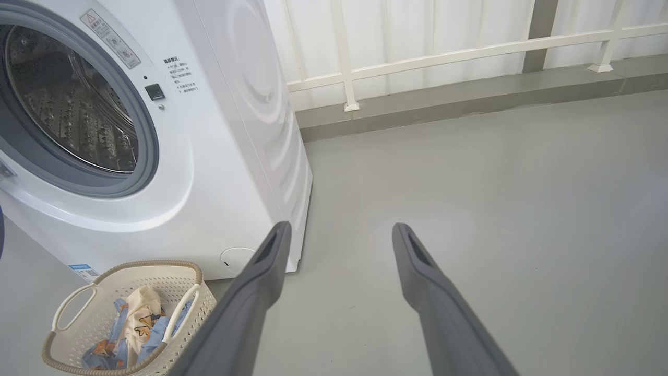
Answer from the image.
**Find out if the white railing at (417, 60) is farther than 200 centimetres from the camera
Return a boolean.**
False

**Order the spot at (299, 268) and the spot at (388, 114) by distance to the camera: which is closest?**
The spot at (299, 268).

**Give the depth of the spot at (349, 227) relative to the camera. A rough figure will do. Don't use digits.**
Sixty-nine centimetres.

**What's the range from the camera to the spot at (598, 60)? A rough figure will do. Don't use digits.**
Ninety-three centimetres.

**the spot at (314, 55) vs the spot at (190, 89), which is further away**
The spot at (314, 55).

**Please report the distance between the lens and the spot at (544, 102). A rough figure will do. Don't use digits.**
Ninety-nine centimetres.

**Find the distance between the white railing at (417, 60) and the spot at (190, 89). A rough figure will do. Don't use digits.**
One hundred centimetres.

